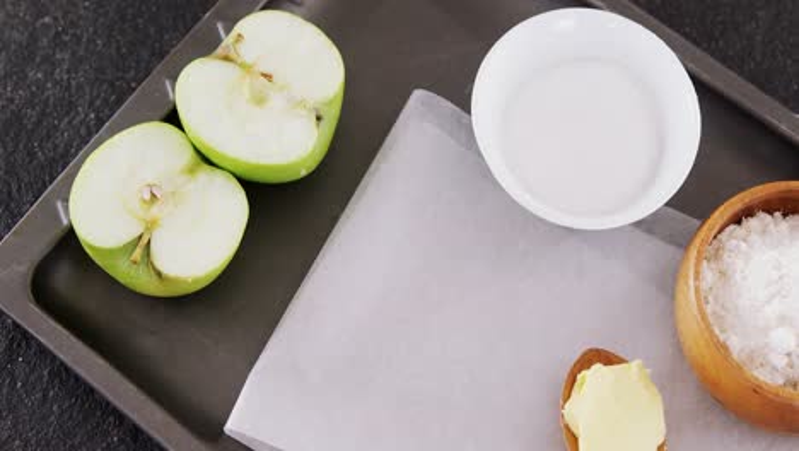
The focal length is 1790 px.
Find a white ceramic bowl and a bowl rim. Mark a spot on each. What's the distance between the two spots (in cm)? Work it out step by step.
White ceramic bowl: pixel (603, 48), depth: about 82.2 cm
Bowl rim: pixel (647, 193), depth: about 79.1 cm
Offset in the image plane: about 6.9 cm
Depth offset = 82.2 - 79.1 = 3.1 cm
Straight-line distance = sqrt(offset in the image plane^2 + depth offset^2) = sqrt(6.9^2 + 3.1^2) = 7.6 cm
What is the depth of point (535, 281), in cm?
80.7
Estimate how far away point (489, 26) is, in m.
0.85
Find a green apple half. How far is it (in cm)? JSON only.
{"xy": [157, 210], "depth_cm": 77.4}
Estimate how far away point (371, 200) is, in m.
0.81
